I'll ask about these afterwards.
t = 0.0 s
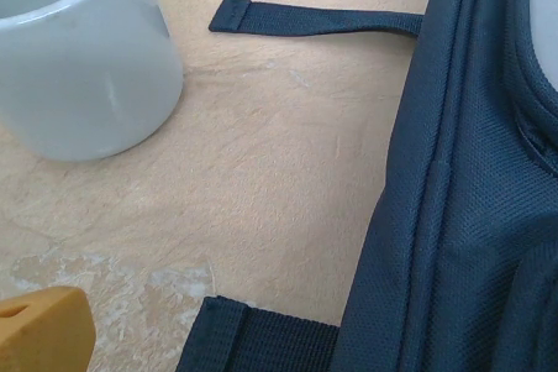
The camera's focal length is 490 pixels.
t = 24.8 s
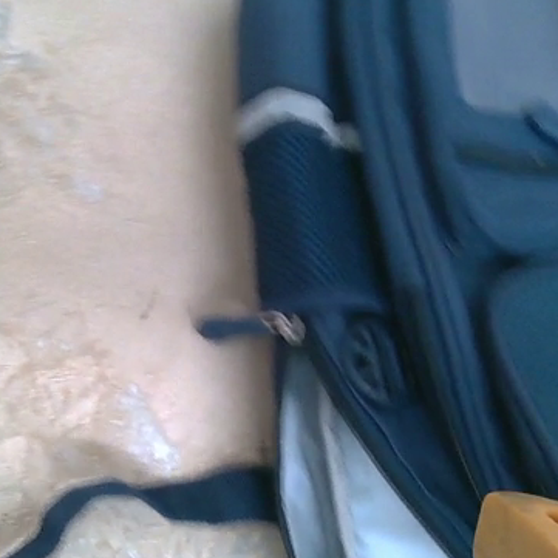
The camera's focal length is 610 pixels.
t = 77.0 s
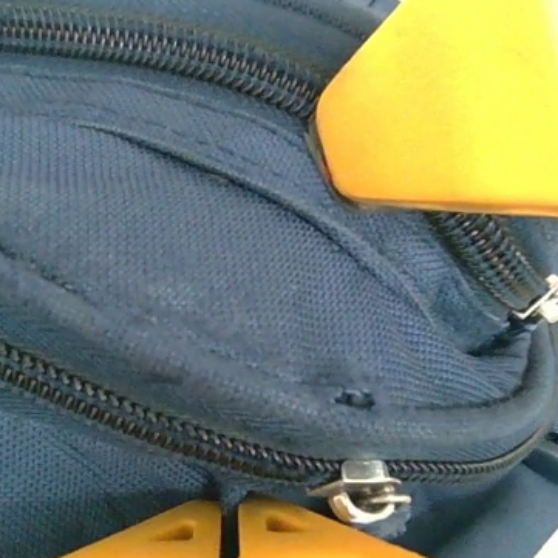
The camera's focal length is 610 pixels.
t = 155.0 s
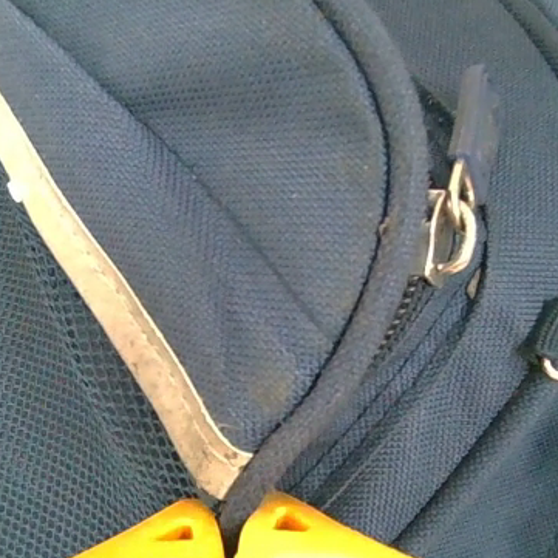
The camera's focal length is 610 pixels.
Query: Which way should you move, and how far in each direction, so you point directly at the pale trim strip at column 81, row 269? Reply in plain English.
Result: 1.0 inches to the left and 1.3 inches up, roughly.
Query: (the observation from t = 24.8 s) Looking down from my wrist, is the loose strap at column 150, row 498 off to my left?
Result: Yep.
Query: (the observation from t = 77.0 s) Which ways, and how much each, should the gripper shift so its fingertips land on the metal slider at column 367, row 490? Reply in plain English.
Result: To get to the metal slider at column 367, row 490: 0.7 inches to the right, 0.5 inches up and 0.2 inches back.
